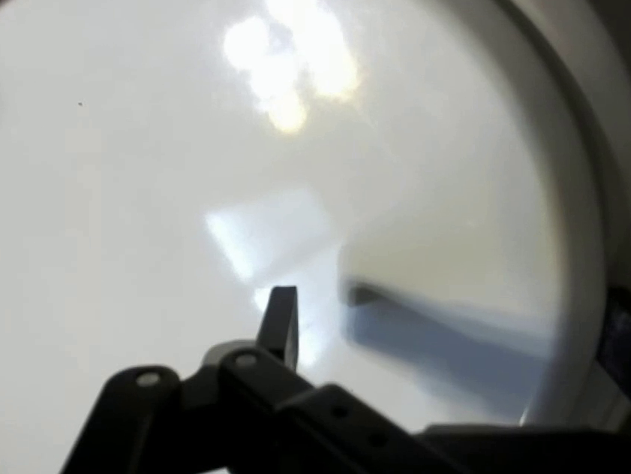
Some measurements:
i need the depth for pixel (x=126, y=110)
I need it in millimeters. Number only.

201

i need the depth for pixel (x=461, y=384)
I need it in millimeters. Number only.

163

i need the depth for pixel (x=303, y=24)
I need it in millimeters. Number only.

158

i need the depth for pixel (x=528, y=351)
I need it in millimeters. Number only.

150

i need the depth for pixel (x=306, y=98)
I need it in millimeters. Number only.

164

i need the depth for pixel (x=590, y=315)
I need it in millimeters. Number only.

146

